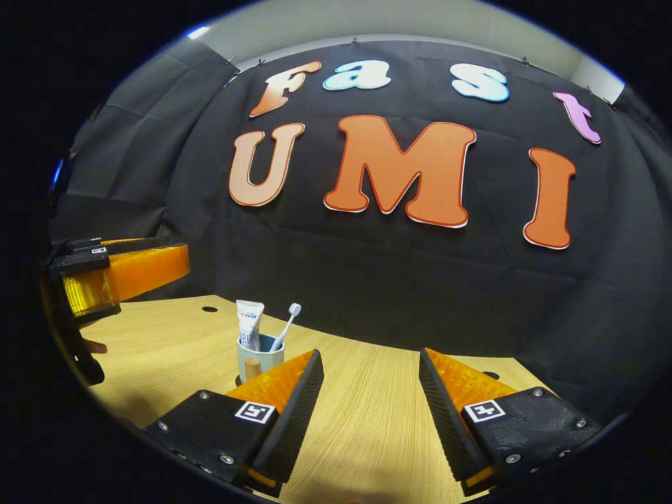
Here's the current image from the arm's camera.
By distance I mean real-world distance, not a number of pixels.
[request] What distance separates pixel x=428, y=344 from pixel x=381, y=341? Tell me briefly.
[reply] I'd say 11.7 cm.
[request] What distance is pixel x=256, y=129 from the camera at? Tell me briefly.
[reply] Somewhere near 56.1 cm.
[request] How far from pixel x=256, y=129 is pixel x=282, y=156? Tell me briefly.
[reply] Best guess: 17.8 cm.
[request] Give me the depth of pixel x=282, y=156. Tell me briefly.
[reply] It's about 53.5 cm away.
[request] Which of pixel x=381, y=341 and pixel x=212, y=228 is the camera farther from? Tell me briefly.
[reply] Farther: pixel x=212, y=228
